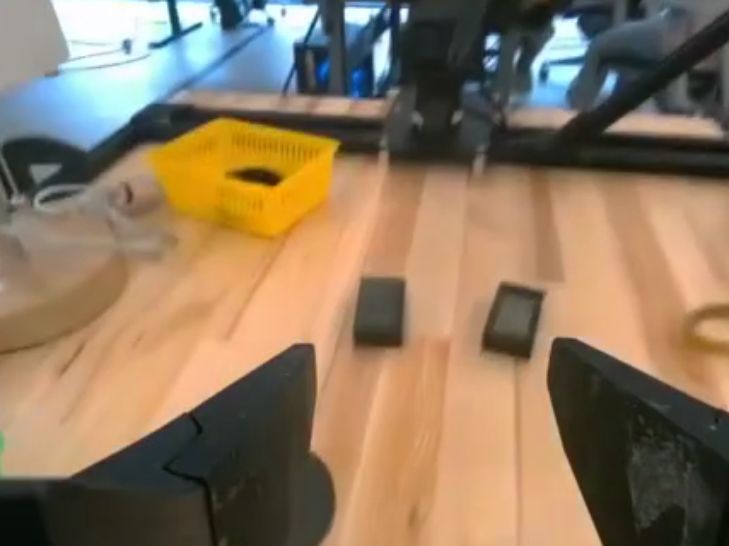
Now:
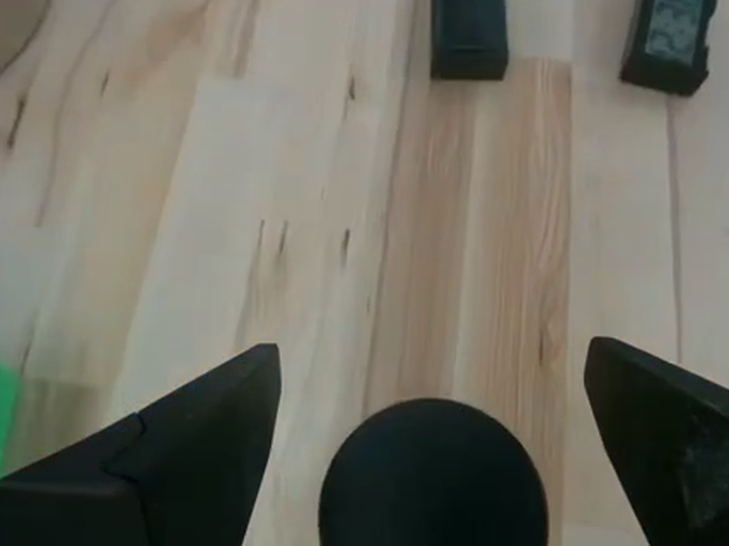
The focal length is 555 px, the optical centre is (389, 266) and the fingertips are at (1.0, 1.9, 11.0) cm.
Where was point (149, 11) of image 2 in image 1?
[180, 301]
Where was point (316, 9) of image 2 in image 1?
[287, 305]
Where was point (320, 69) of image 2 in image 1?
[281, 338]
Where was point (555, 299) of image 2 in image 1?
[427, 481]
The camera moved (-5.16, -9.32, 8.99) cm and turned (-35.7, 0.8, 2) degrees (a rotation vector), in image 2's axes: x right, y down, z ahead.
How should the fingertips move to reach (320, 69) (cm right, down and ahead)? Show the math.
In image 1: (281, 338)
Lens distortion: small
With the camera's turn undone = (281, 338) rotated by (35.7, -0.8, -2) degrees = (255, -28)
Disparity in y = -28 − 69 = -97 px
Pixels from centre = -28 − 266 = -294 px
Depth = (focal length × move down − pixels from centre × move ahead) ÷ disparity = (555 × (-9.32) − (-294) × 8.99) ÷ (-97) = (-5172.6 − (-2643.06)) ÷ (-97) = -2529.54 ÷ (-97) = 26.1 cm
Right of the camera = (x − centre x) × depth ÷ focal length = (320 − 389) × 26.1 ÷ 555 = -3.2 cm
Down from the camera = (y − centre y) × depth ÷ focal length = (69 − 266) × 26.1 ÷ 555 = -9.3 cm
Offset = (right, down, depth) − fingertips = (-3.2, -9.3, 26.1) − (1.0, 1.9, 11.0) = (-4.2, -11.2, 15.1) cm
Between the fingers? no
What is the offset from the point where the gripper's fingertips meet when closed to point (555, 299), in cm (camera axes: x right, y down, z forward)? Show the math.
In image 1: (427, 481)
Lens distortion: small
With the camera's turn undone = (427, 481) rotated by (35.7, -0.8, -2) degrees = (419, 121)
Disparity in y = 121 − 299 = -178 px
Pixels from centre = 121 − 266 = -145 px
Depth = (focal length × move down − pixels from centre × move ahead) ÷ disparity = (555 × (-9.32) − (-145) × 8.99) ÷ (-178) = (-5172.6 − (-1303.55)) ÷ (-178) = -3869.05 ÷ (-178) = 21.7 cm
Right of the camera = (x − centre x) × depth ÷ focal length = (555 − 389) × 21.7 ÷ 555 = 6.5 cm
Down from the camera = (y − centre y) × depth ÷ focal length = (299 − 266) × 21.7 ÷ 555 = 1.3 cm
Offset = (right, down, depth) − fingertips = (6.5, 1.3, 21.7) − (1.0, 1.9, 11.0) = (5.5, -0.6, 10.7) cm
Between the fingers? no
